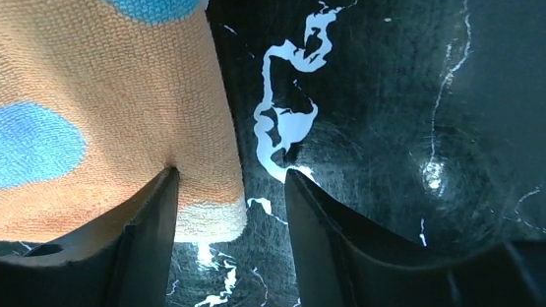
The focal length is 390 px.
Input: Follow the gripper's pointing line: does it get within 3.8 cm of the towel near (70, 80)?
Output: no
Input: How far away along the pointing direction is the towel near (70, 80) from the gripper fingertips (centimeters)?
Output: Depth-wise, along the approach, the towel near (70, 80) lies in front of the fingers by 0.6 cm.
